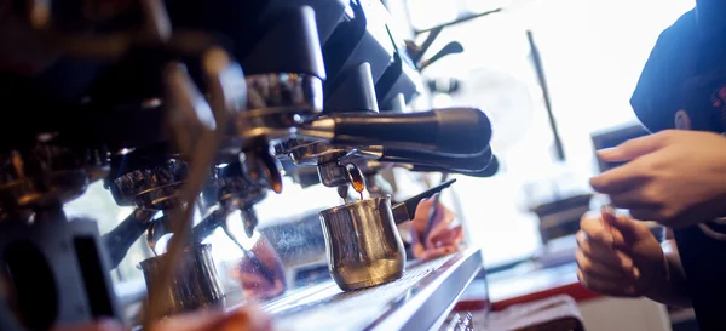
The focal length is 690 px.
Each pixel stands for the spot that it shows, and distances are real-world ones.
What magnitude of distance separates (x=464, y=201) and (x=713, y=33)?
7.02ft

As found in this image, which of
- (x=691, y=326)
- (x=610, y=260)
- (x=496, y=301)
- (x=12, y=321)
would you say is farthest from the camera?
(x=691, y=326)

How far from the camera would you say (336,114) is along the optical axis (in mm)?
585

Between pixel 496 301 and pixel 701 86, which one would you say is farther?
pixel 496 301

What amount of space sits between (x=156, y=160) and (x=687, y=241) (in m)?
0.84

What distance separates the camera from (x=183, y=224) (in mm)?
341

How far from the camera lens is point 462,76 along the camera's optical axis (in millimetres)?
2832

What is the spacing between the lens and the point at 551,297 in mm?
1664

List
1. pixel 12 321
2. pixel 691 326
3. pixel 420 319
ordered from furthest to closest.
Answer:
pixel 691 326
pixel 420 319
pixel 12 321

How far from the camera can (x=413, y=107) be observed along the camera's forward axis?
6.91 ft

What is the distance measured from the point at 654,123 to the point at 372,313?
78 cm

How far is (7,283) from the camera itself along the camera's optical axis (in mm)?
369

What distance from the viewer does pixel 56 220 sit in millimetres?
412

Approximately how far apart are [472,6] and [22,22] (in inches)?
114

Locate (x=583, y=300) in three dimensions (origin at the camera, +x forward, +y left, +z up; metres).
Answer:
(1.86, -0.60, -0.36)

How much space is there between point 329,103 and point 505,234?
237 cm

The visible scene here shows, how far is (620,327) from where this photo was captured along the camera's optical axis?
1875 mm

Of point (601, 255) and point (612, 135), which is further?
point (612, 135)

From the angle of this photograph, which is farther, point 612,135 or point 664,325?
point 612,135

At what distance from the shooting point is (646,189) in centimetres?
82

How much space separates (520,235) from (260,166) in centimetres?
261

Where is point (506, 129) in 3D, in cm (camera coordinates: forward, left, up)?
(282, -59, 15)

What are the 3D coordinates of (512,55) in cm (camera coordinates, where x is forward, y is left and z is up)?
(300, -65, 48)
